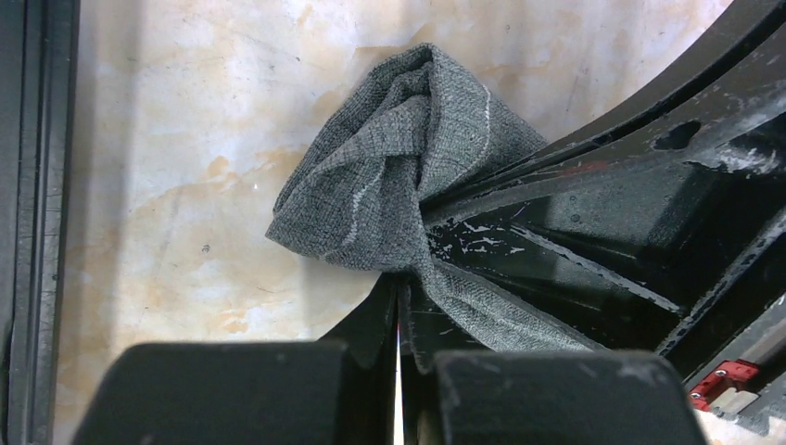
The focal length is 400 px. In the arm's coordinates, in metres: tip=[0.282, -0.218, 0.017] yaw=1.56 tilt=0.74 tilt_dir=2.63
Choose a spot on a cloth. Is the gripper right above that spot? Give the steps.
Cloth: at (421, 133)
Where the gripper would land: (394, 270)
Offset right in the picture: about -0.005 m (measured parallel to the ground, though from here the point appears right of the landing spot)
Offset up in the picture: about 0.052 m
Picture right, in the arm's axes = (cos(yaw), sin(yaw)) = (cos(1.56), sin(1.56)) = (0.011, 1.000)
Picture up, in the arm's axes = (-sin(yaw), cos(yaw)) = (-1.000, 0.011)
Move = offset right * picture right + offset up * picture up = -0.005 * (0.011, 1.000) + 0.052 * (-1.000, 0.011) = (-0.052, -0.004) m
Target = tip + move = (0.282, -0.218) + (-0.052, -0.004) = (0.230, -0.222) m
Length of the move = sqrt((-0.052)^2 + (-0.004)^2) = 0.052 m
Lined up (within 0.02 m)? 0.052 >= 0.02, so no
